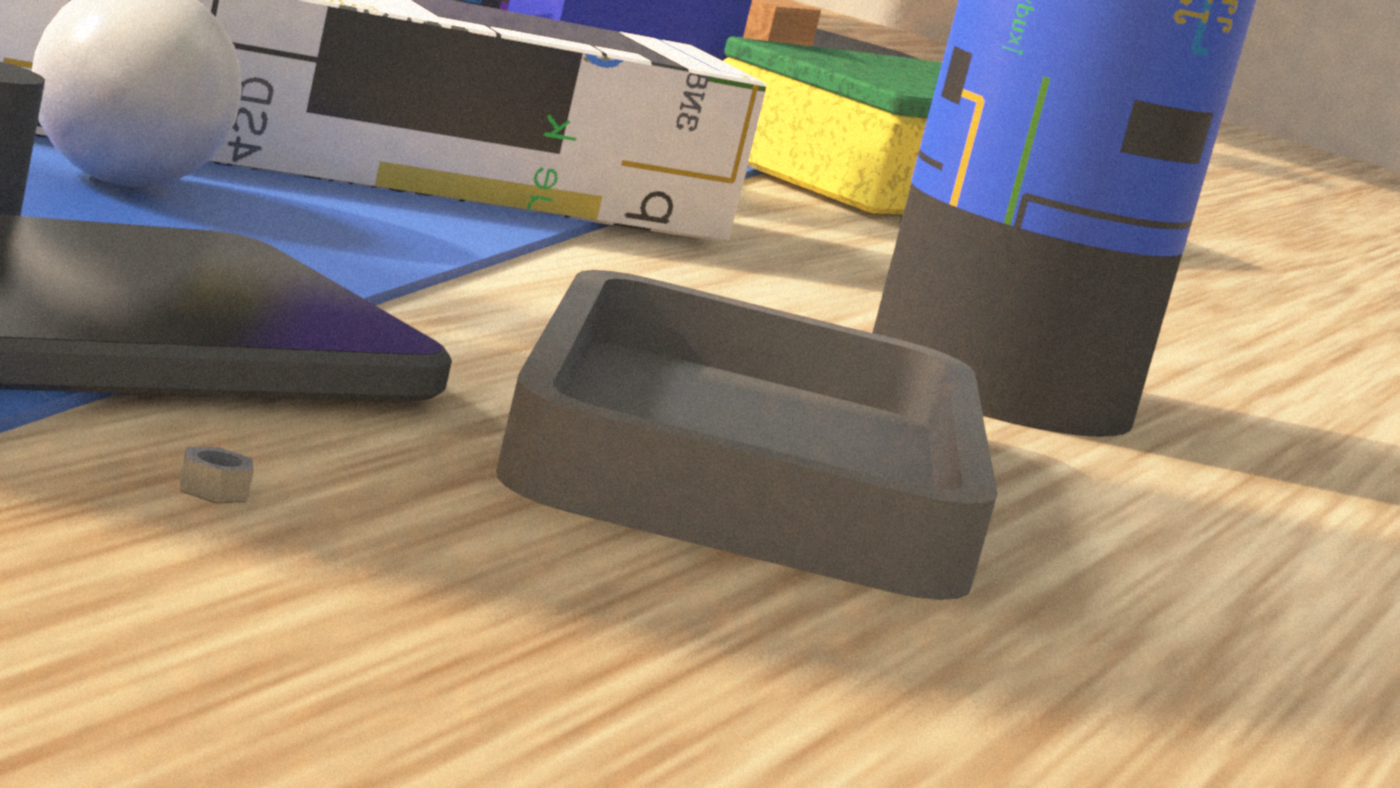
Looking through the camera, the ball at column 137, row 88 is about 0.53m away.
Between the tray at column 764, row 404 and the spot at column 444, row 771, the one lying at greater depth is the tray at column 764, row 404.
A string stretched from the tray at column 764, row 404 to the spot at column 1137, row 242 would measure 0.10m.
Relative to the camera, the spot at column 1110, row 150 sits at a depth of 0.54m.
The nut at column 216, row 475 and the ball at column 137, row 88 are 0.18m apart.
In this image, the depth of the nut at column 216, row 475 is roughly 0.38m.
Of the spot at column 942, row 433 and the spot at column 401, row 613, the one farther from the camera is the spot at column 942, row 433.
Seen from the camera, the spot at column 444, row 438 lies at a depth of 0.44m.
